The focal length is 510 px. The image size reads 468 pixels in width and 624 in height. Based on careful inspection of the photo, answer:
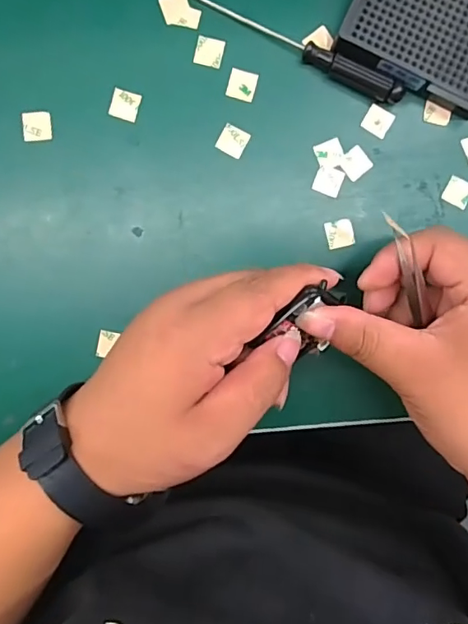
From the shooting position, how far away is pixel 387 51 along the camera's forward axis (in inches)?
10.15

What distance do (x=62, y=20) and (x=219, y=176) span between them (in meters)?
0.124

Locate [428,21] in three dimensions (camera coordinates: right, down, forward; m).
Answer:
(0.106, -0.158, 0.256)

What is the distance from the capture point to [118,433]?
0.229 meters

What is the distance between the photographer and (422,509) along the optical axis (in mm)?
357

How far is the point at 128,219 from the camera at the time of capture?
11.42 inches

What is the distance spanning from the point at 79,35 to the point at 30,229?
11.3 cm

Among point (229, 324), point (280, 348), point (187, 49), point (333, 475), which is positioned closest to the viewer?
point (229, 324)

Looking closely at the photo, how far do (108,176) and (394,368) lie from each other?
7.33 inches

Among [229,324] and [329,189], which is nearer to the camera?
[229,324]

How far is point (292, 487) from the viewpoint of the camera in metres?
0.348

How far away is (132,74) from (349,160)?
13.3cm

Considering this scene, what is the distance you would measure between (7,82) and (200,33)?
0.366 feet

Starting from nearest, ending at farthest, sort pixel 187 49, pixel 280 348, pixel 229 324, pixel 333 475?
1. pixel 229 324
2. pixel 280 348
3. pixel 187 49
4. pixel 333 475

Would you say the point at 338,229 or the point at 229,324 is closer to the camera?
the point at 229,324

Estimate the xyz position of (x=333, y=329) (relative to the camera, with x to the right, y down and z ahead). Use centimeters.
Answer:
(4.8, 0.8, 24.4)

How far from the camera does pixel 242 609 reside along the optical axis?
0.262 meters

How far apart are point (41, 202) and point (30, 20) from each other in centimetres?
10.2

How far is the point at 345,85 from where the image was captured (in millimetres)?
274

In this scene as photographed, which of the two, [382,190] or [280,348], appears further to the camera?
[382,190]

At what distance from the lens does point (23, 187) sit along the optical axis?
0.950 ft

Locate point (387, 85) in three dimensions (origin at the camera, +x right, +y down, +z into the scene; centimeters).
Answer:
(8.4, -12.3, 26.1)

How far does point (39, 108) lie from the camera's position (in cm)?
28.3
